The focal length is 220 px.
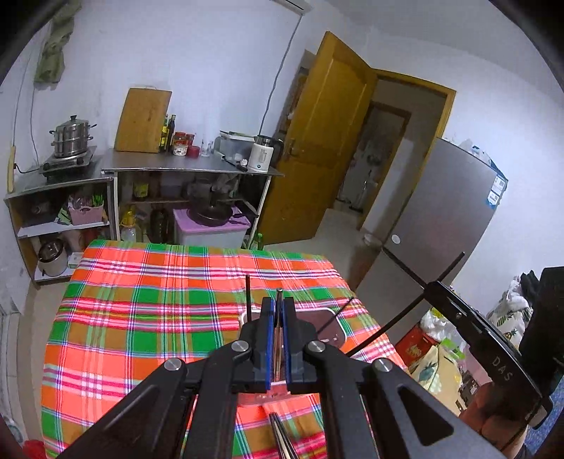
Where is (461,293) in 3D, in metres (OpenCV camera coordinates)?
(1.332, 0.343, 1.140)

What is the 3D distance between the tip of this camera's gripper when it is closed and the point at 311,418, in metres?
0.303

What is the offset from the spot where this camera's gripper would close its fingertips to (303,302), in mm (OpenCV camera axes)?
(57, 100, 379)

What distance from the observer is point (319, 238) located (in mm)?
2498

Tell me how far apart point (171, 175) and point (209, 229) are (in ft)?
1.628

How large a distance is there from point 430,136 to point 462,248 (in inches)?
83.17

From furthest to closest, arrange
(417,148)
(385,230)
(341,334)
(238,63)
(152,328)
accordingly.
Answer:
(385,230) > (417,148) > (238,63) > (152,328) > (341,334)

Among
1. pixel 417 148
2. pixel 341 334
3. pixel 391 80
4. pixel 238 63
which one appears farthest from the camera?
pixel 417 148

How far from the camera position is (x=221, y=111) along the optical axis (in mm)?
1353

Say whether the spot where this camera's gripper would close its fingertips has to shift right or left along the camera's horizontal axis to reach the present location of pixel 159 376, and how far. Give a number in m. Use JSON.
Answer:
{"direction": "left", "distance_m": 0.042}

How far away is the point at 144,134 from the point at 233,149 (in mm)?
655

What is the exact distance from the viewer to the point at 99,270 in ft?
1.240

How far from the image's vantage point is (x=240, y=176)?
182.4 cm

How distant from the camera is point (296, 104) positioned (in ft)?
4.479

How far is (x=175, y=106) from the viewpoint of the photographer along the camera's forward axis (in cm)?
112.9

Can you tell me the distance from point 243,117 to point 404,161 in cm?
221.6

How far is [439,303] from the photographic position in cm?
13.4

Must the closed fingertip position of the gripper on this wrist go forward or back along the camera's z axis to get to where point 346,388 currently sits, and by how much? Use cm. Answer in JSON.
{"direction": "back", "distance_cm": 7.4}

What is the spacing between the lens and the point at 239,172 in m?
1.264

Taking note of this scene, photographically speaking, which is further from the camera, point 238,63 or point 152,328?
point 238,63

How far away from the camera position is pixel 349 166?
11.314 ft

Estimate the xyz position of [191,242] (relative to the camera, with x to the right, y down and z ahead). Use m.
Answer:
(-0.573, -0.032, 1.333)

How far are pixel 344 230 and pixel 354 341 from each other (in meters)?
2.671

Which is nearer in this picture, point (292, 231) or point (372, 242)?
point (292, 231)

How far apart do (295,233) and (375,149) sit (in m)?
2.551

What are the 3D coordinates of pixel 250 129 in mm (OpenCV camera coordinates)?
(-239, -964, 1586)

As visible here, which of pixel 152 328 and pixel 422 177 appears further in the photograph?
pixel 422 177
